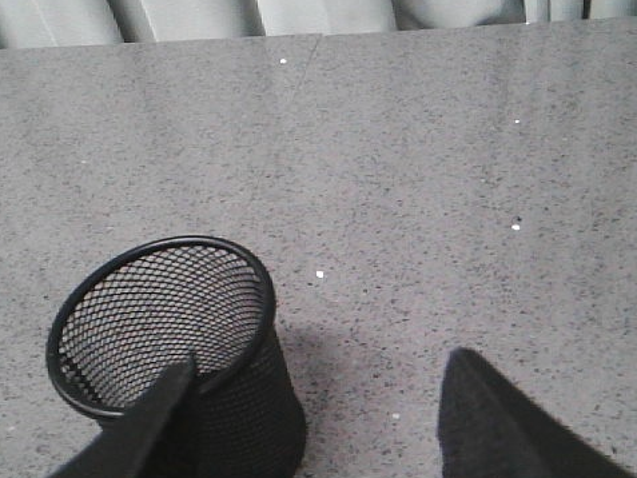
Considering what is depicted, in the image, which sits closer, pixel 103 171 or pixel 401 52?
pixel 103 171

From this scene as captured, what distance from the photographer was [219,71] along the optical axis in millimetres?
598

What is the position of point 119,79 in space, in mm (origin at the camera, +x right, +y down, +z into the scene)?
(-188, -151, 619)

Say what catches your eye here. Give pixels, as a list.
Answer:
- mesh bucket (247, 434)

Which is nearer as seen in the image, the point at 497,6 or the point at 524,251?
the point at 524,251

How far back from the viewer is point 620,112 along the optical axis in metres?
0.454

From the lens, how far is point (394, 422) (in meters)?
0.314

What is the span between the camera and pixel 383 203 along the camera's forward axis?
1.406ft

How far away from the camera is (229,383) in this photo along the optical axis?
0.761 ft

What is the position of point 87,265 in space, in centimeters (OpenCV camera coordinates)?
(-15.2, 1.7, 43.3)

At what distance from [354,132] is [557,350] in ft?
0.767

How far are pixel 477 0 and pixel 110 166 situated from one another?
1.189 ft

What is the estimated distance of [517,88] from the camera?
0.497 meters

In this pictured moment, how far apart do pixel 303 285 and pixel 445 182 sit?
4.81 inches

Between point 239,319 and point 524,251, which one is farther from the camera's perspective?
point 524,251

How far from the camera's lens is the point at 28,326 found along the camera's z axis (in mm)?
402

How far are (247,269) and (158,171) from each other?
0.252 m

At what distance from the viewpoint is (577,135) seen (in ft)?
1.460
